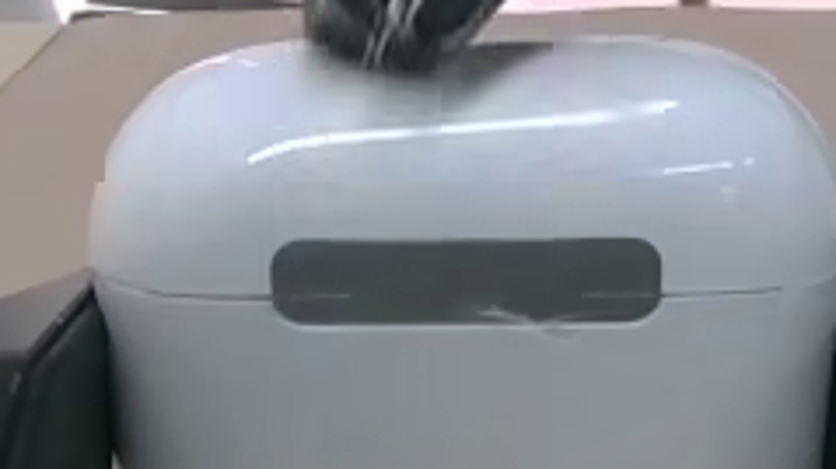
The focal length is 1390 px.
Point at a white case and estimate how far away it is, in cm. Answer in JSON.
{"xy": [473, 341], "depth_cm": 8.9}
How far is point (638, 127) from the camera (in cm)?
8.7
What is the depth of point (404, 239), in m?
0.088
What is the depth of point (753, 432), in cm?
9.0
